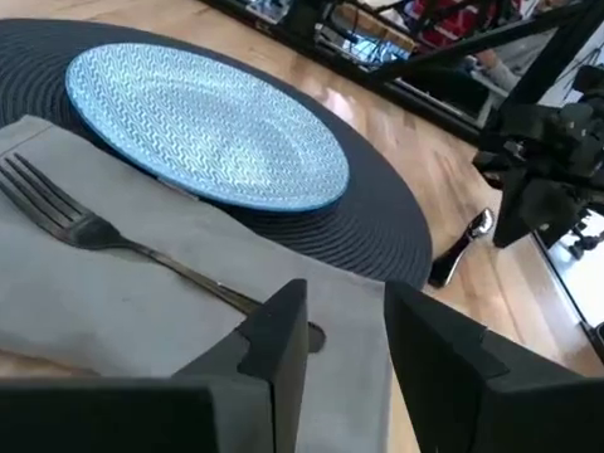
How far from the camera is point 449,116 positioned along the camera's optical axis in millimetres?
656

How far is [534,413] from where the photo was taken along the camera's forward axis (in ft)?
0.155

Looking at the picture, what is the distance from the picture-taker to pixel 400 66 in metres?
0.621

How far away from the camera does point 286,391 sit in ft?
0.221

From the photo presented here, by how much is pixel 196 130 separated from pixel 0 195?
0.144 meters

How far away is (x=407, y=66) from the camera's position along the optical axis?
0.618 meters

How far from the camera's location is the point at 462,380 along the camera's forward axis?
64 mm

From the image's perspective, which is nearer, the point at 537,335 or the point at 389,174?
the point at 537,335

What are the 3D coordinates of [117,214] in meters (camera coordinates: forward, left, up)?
(0.212, 0.095, 0.006)

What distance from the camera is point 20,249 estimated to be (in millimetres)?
176

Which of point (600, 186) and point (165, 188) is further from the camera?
point (600, 186)

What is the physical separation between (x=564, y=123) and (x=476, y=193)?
0.149 metres

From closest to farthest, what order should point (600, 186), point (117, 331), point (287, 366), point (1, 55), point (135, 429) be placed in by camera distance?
point (135, 429)
point (287, 366)
point (117, 331)
point (1, 55)
point (600, 186)

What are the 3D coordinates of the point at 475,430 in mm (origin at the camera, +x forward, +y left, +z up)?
(60, -26, -31)

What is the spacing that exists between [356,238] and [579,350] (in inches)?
8.26

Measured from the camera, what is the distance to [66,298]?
0.170 metres

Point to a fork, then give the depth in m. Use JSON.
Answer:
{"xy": [74, 225], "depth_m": 0.198}

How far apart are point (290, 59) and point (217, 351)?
569 millimetres
